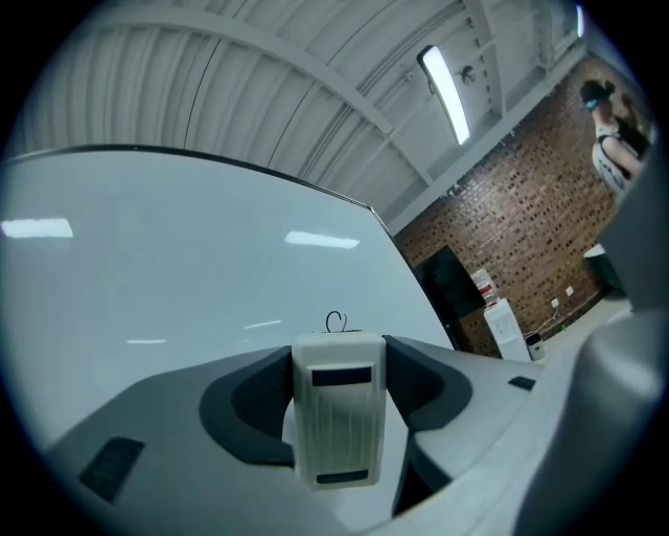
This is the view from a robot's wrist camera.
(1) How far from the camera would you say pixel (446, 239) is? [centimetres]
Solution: 174.4 cm
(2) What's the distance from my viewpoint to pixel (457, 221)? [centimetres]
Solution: 162.8 cm
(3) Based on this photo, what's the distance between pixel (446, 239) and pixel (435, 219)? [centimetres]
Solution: 30.4 cm
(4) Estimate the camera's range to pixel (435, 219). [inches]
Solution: 72.0 in
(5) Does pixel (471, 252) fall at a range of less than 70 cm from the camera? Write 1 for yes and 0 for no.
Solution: 0
